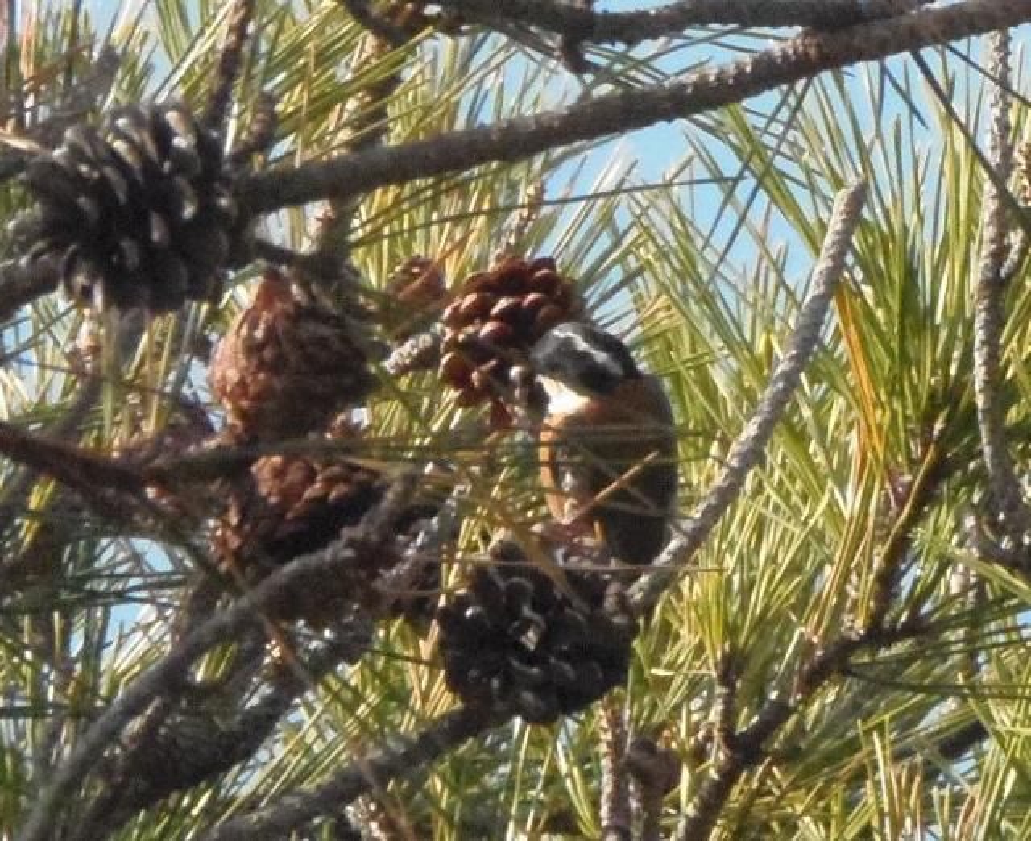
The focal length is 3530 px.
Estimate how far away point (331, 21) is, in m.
1.288
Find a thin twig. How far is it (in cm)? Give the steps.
Position in the image: (766, 405)
Edges: (646, 611), (865, 186)
Apparent size = √((865 − 646)² + (611 − 186)²) = 478 px
Physical size ≈ 16.0 cm
Depth = focal length × physical size ÷ apparent size = 3530 × 16.0 ÷ 478 = 118.2 cm
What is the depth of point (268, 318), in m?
1.095
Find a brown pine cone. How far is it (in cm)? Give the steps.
Position in the image: (314, 522)
Edges: (231, 490), (435, 587)
Apparent size = √((435 − 231)² + (587 − 490)²) = 226 px
Physical size ≈ 7.4 cm
Depth = focal length × physical size ÷ apparent size = 3530 × 7.4 ÷ 226 = 115.6 cm
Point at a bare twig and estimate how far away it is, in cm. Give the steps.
Position in the image: (993, 311)
Edges: (993, 36), (1017, 543)
Apparent size = √((1017 − 993)² + (543 − 36)²) = 508 px
Physical size ≈ 16.5 cm
Depth = focal length × physical size ÷ apparent size = 3530 × 16.5 ÷ 508 = 114.7 cm
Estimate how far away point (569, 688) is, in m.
1.132
